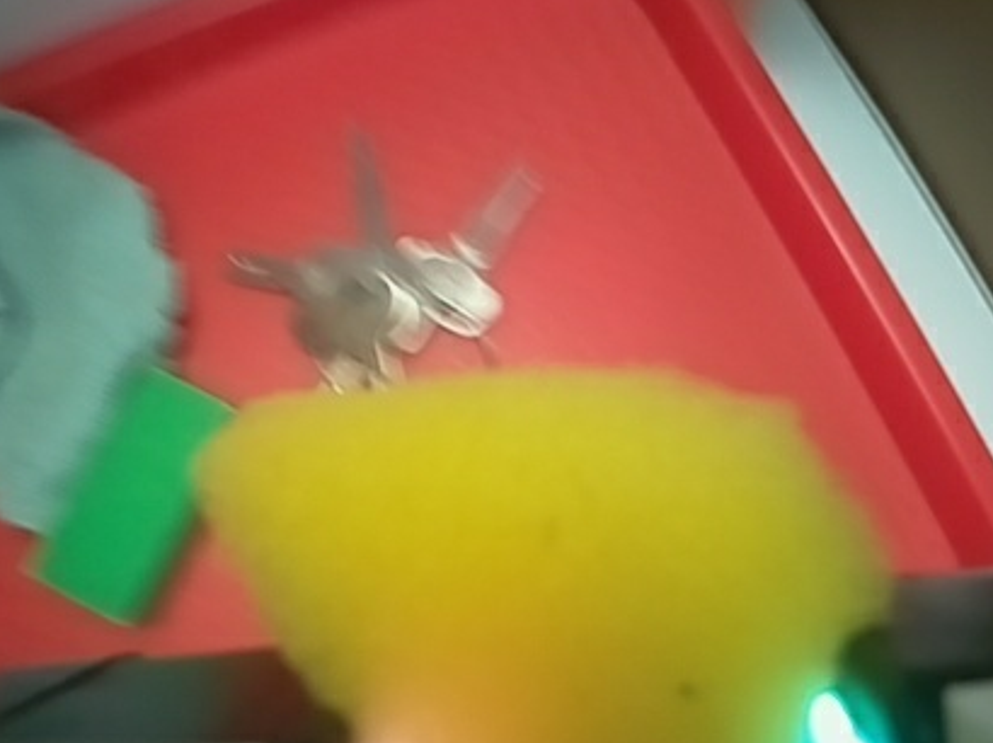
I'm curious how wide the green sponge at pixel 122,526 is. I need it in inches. I'd say 1.4 in.
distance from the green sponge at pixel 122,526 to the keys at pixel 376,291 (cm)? 9.2 cm
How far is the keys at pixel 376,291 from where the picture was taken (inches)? Looks like 9.1 in.
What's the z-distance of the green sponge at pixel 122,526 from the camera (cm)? Somewhere near 20.1 cm.
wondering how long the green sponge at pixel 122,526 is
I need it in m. 0.062 m, roughly.
